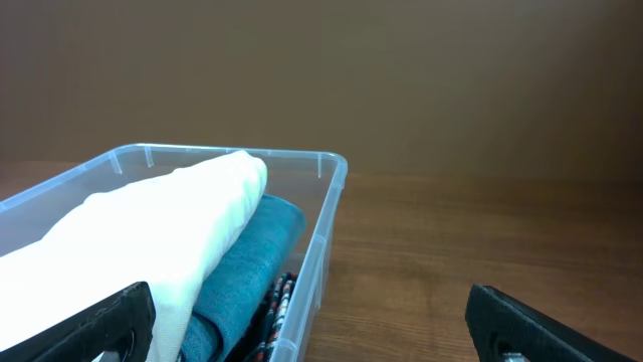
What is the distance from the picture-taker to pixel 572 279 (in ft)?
1.188

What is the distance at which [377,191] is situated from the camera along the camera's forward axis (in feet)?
1.831

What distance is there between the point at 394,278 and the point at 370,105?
0.311 meters

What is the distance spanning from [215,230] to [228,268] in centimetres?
2.9

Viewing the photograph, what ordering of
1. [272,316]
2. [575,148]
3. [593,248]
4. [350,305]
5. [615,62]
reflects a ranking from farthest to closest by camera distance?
[575,148]
[615,62]
[593,248]
[350,305]
[272,316]

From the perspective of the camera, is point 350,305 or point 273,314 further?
point 350,305

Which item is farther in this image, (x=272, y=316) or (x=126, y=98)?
(x=126, y=98)

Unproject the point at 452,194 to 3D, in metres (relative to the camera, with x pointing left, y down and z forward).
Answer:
(-0.225, 0.025, 0.546)

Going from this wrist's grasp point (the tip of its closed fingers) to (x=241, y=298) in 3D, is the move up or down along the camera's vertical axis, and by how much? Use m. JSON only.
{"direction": "down", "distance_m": 0.036}

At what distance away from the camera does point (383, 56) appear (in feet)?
1.728

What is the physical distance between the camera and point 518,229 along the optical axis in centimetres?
44.8

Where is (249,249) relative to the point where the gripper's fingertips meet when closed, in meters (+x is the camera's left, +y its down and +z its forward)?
(0.052, 0.018, 0.151)

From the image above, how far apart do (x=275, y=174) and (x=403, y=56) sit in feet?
1.005

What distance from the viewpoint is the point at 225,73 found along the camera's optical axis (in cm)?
57.3

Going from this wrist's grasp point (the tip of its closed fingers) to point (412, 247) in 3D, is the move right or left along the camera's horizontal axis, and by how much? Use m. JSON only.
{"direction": "right", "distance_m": 0.121}

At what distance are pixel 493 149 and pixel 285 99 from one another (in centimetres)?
37.8

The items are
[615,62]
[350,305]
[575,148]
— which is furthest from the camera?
[575,148]

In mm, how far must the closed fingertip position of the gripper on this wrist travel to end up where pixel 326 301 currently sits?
261

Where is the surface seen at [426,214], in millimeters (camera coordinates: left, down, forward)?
(-163, 53, 491)

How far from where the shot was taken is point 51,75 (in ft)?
2.032

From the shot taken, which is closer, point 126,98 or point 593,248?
point 593,248

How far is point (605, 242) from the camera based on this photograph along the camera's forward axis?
1.375ft

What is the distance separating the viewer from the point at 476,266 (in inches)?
15.04

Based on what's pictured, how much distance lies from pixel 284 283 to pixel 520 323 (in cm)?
17.4

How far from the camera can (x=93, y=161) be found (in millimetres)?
346

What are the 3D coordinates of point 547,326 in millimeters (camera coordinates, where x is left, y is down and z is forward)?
(-49, 31, 69)

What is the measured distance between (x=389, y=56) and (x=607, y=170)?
1.416 ft
